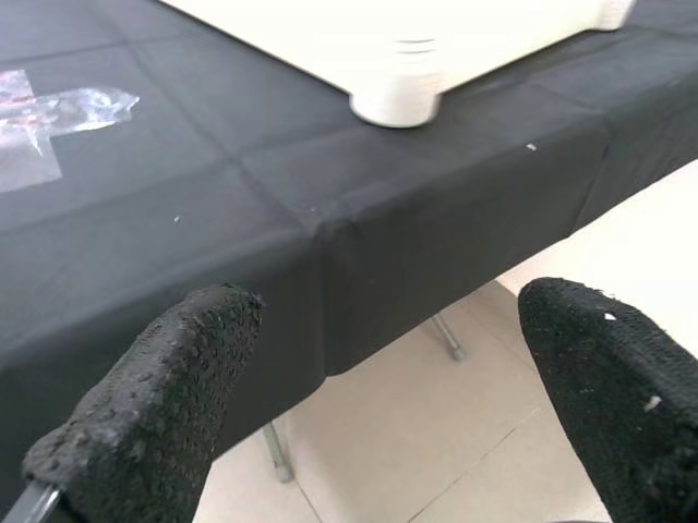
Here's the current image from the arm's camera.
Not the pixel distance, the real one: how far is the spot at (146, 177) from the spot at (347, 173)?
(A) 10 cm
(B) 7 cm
A

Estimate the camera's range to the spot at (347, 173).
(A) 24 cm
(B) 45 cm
A

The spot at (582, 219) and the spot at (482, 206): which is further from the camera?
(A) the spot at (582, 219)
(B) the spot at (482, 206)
A

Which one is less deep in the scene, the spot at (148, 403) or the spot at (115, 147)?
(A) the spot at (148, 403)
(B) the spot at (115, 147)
A

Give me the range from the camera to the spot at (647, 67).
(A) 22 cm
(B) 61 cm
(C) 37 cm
C

